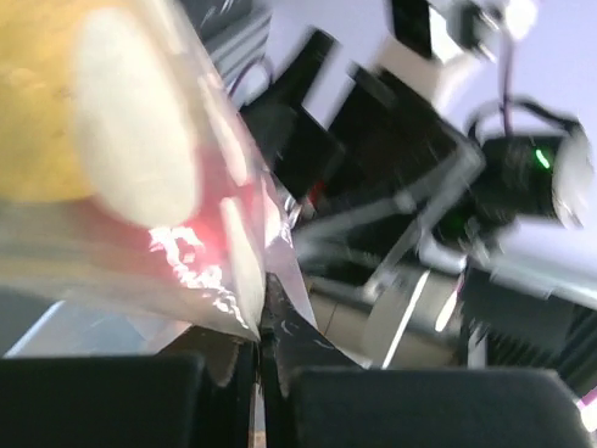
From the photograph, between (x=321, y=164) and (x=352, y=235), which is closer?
(x=352, y=235)

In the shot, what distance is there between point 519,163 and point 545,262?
681mm

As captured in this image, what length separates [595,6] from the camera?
618mm

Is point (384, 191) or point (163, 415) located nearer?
point (163, 415)

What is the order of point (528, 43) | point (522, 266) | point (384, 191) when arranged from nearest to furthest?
point (384, 191)
point (528, 43)
point (522, 266)

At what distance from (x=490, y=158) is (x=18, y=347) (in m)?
0.37

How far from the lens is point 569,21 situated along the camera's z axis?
25.00 inches

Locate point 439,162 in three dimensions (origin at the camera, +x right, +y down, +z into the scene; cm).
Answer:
(6.9, -3.0, 23.8)

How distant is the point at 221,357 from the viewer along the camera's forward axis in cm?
7.7

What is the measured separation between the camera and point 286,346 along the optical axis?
0.275 feet

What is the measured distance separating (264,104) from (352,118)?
0.06 meters

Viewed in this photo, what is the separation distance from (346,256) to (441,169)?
0.07 meters

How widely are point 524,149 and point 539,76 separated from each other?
472mm

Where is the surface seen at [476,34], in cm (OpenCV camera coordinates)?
(9.5, -10.2, 25.7)

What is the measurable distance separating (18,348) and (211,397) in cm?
39.2

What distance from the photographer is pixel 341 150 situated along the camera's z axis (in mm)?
301

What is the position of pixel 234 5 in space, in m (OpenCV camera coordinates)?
(-0.080, -0.272, 0.576)

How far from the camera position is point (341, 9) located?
69.9 cm

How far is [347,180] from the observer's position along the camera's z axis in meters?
0.30

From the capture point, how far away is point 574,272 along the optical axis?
0.89 m

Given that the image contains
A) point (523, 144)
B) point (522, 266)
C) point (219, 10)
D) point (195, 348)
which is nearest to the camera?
point (195, 348)

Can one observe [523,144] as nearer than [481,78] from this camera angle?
Yes

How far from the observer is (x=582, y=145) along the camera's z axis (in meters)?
0.29
